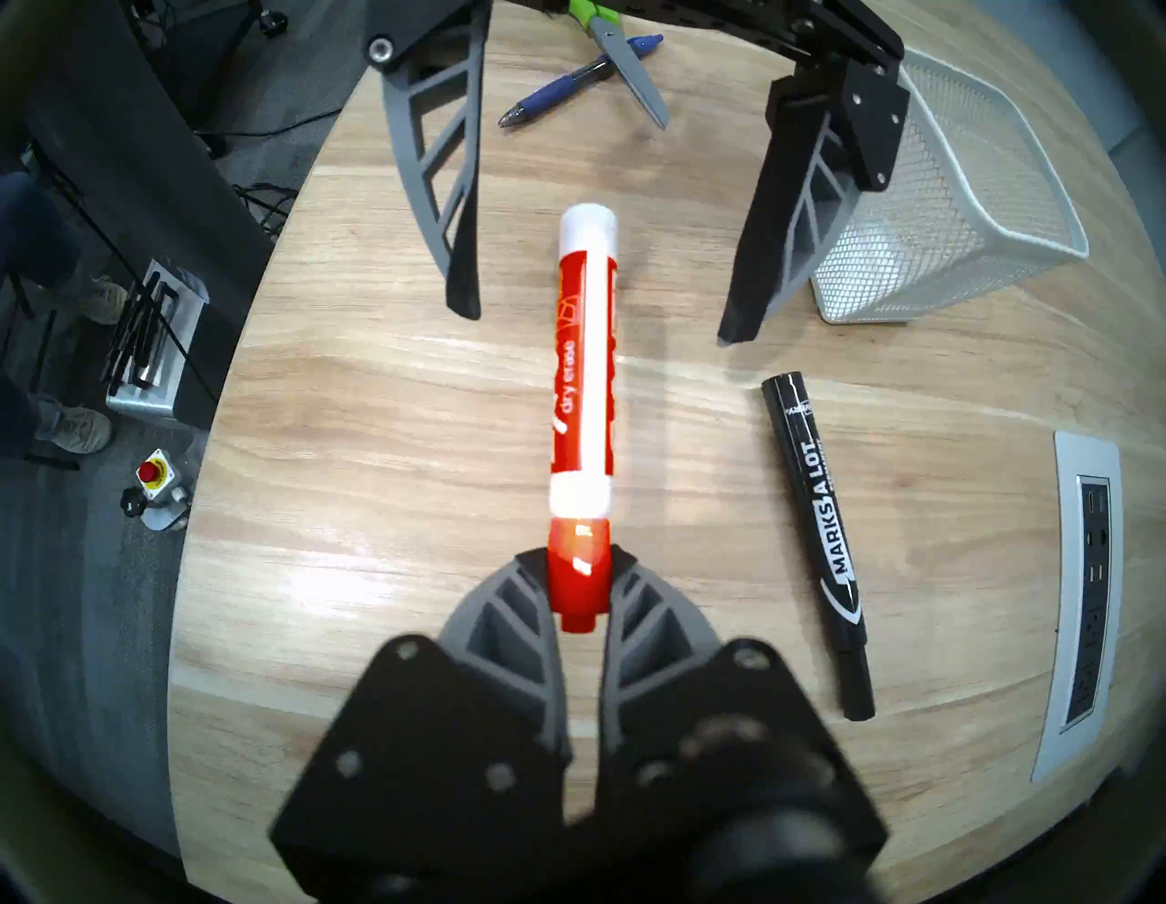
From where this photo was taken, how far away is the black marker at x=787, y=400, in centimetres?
19.9 cm
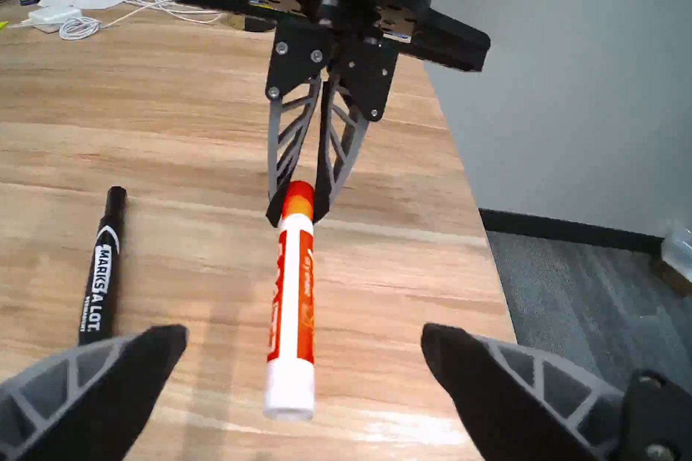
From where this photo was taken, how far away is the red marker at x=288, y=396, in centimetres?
11.8 cm
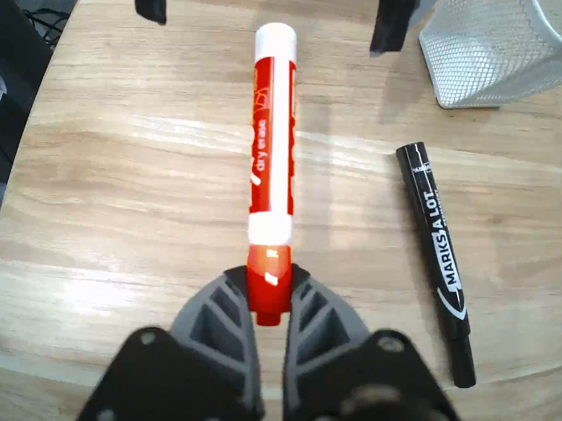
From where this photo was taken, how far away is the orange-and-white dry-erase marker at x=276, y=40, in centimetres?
12.6 cm
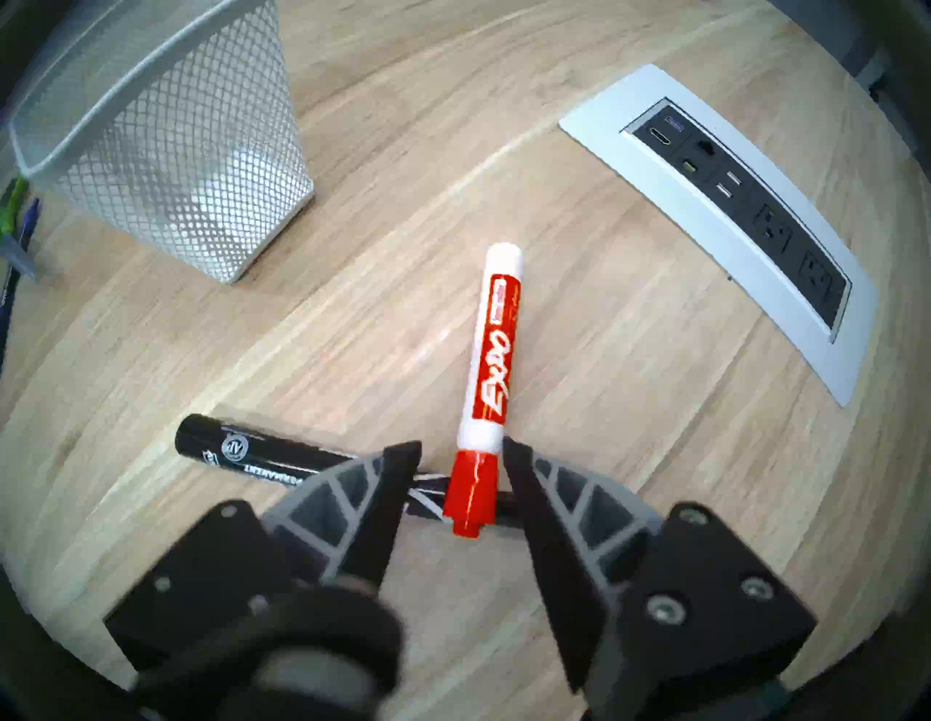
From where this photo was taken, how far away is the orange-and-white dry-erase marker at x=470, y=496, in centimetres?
11.6 cm
